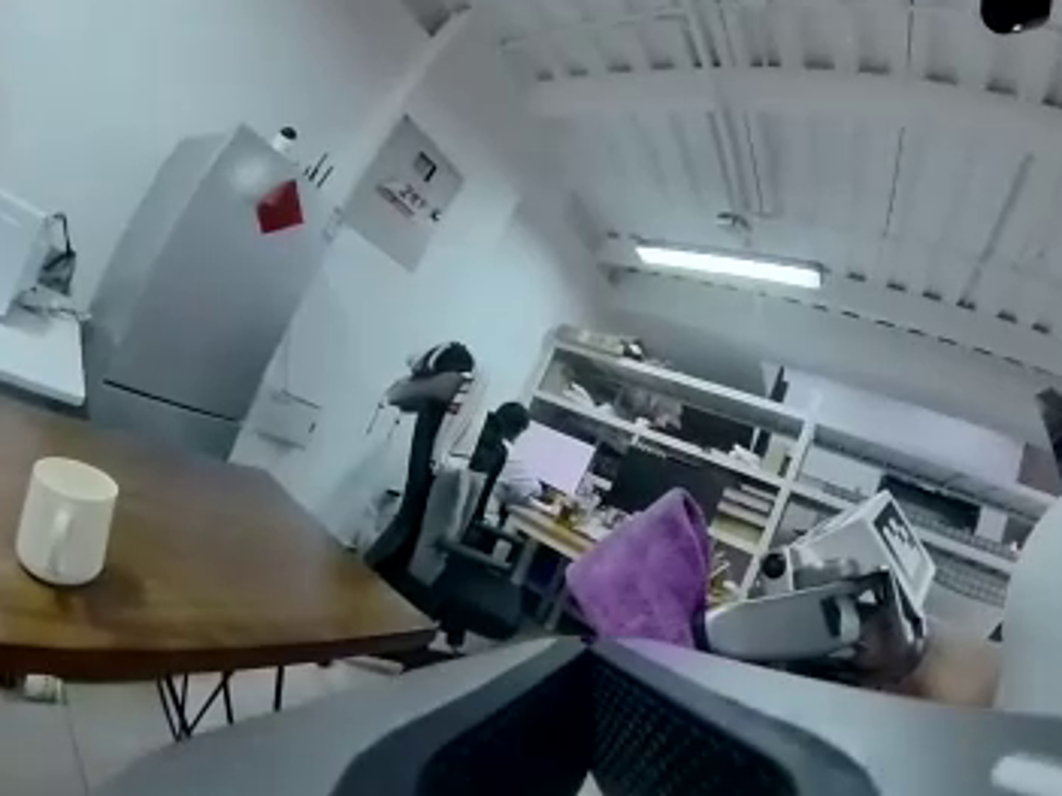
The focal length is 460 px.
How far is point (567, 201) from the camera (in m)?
3.428
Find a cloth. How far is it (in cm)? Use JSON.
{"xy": [639, 582], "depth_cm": 19.3}
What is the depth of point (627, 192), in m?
3.321
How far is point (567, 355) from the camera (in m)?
3.826
